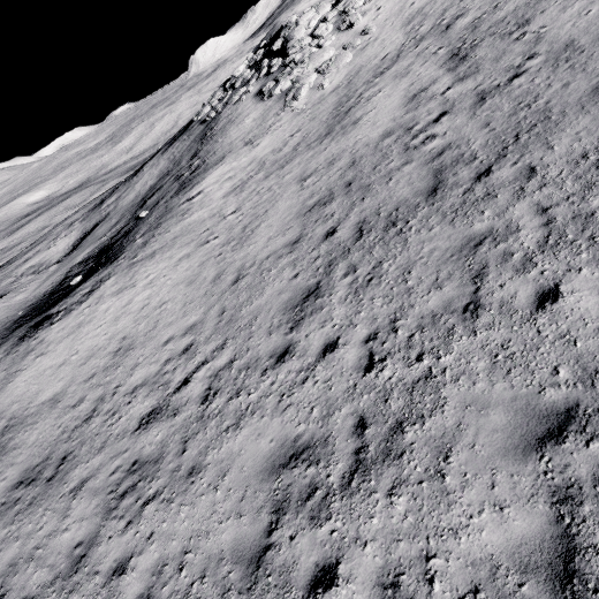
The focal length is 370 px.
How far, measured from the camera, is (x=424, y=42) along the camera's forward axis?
15980mm

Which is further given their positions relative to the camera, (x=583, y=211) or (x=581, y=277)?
(x=583, y=211)

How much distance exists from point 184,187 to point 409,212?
47.7 ft

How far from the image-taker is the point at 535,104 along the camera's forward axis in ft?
33.7

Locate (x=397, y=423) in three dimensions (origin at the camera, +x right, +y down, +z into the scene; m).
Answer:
(1.67, 2.12, 6.37)

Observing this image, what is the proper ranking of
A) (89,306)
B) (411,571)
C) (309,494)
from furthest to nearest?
(89,306) → (309,494) → (411,571)

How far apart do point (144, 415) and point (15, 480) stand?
423cm

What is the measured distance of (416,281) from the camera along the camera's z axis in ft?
27.0

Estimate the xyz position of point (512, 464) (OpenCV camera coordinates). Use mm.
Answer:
(2942, 2302, 5251)

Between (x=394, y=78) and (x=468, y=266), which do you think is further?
(x=394, y=78)

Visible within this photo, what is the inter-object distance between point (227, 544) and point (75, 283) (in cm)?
1791

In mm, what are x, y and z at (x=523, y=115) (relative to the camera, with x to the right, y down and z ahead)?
(5950, -4901, 10213)

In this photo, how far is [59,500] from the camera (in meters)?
8.52

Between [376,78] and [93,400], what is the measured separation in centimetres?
1670

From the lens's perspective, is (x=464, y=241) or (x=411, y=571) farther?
(x=464, y=241)

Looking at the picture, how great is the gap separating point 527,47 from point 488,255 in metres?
8.95

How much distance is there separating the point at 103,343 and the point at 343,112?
13.4 m

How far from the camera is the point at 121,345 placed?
1218 cm

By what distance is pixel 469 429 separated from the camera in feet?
19.1

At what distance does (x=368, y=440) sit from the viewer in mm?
6394

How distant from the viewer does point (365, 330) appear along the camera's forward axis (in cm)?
802

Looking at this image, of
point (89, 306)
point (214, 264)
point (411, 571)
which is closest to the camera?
point (411, 571)

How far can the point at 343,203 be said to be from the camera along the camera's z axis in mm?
11691
